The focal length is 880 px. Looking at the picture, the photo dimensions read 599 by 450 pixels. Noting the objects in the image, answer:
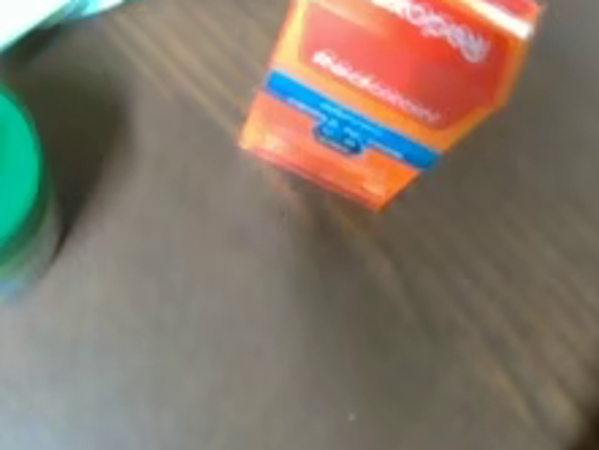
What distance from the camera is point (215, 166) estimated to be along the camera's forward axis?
386mm

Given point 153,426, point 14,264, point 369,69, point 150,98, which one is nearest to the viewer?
point 369,69

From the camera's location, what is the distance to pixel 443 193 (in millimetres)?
402

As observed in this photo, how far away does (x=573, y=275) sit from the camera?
406 millimetres

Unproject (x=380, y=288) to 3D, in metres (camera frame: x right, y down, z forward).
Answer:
(0.037, 0.028, 0.388)

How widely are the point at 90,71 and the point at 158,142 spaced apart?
0.039m

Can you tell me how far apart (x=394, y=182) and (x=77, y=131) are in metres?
0.130

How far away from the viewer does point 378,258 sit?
39.0cm

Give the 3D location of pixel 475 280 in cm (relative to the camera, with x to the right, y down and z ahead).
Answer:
(8.1, 2.6, 39.6)

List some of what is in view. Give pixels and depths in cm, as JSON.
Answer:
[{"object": "orange box", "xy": [391, 47], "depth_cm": 27.1}]

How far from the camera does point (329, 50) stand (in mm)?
284

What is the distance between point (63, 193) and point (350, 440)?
15.4cm

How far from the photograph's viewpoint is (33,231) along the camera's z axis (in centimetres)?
30.9

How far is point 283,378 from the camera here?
1.224ft

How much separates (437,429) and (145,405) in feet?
0.403

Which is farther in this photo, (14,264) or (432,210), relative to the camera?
(432,210)

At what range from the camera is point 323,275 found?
1.262ft

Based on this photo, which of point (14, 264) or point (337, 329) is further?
point (337, 329)
